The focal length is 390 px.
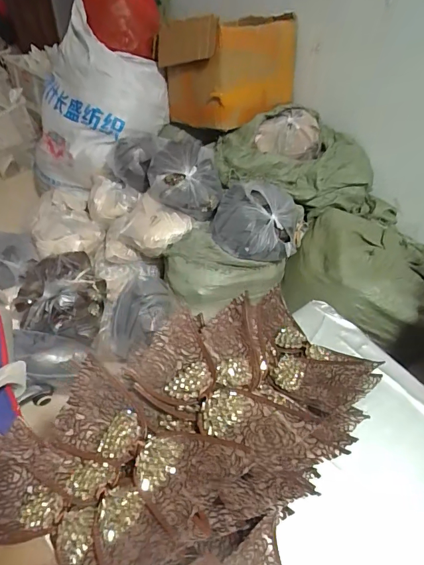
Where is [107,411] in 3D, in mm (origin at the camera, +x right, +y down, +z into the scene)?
(-122, 151, 444)

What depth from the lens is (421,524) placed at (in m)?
0.47

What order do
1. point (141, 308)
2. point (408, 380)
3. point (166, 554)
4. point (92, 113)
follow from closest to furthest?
point (166, 554) < point (408, 380) < point (141, 308) < point (92, 113)

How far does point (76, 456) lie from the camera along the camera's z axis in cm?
43.0

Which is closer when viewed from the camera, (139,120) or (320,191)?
(320,191)

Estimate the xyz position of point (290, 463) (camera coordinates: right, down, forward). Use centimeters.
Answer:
(8.0, 18.5, 38.6)

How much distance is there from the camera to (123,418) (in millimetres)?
435

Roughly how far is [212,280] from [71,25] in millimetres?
1132

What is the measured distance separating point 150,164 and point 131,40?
1.596 ft

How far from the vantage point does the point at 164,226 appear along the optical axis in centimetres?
127.8

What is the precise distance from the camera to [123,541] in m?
0.37

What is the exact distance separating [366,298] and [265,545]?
0.84 meters

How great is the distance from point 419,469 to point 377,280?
0.70 meters

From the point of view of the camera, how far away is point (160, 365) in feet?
1.51

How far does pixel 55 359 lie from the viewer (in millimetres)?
1203

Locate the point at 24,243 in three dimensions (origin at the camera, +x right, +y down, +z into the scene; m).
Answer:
(-0.699, -0.146, 1.446)

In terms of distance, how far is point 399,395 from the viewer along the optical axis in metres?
0.57

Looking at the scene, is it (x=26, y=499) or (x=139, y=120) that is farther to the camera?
(x=139, y=120)

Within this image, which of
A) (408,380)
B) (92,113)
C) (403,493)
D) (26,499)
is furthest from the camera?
(92,113)

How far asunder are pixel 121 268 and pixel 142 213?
21.1 centimetres

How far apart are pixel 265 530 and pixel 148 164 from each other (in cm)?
121.1

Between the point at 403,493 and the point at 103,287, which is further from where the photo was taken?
the point at 103,287

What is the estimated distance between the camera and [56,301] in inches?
47.23
